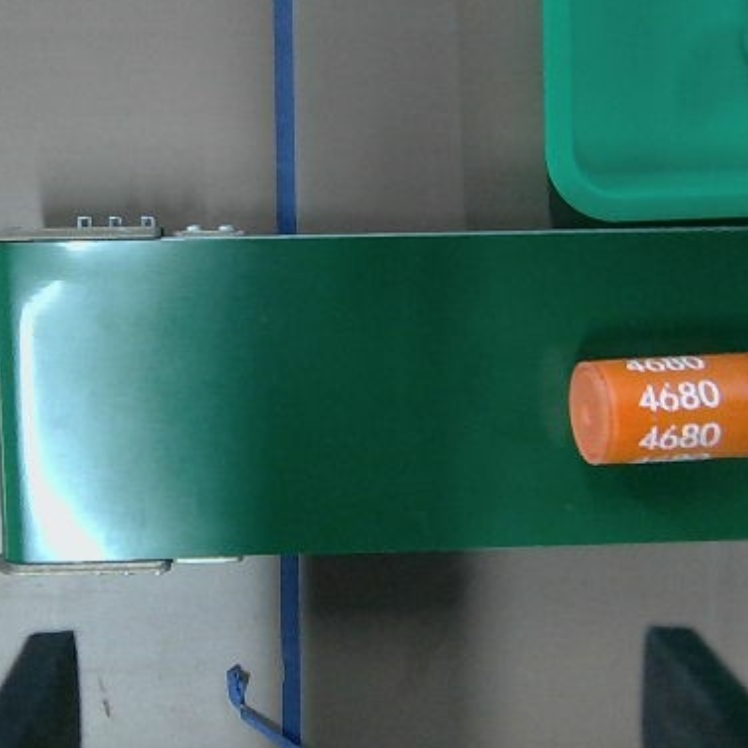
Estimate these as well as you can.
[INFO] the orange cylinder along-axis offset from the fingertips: 24.3 centimetres
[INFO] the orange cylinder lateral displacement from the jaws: right 17.1 centimetres
